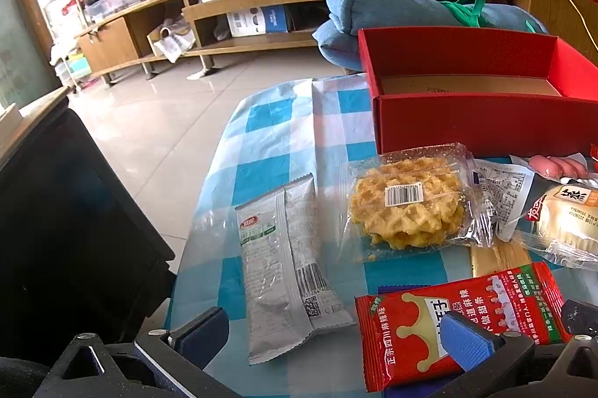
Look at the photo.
**Were the waffle at (426, 223) exchanged with an item placed at the very middle of the picture, in which direction, left or right, would the waffle at (426, 223) be carried?**
Left.

**To find the waffle at (426, 223) in a copy of this photo rotated 180 degrees, should you look on the right or left?**
Left.

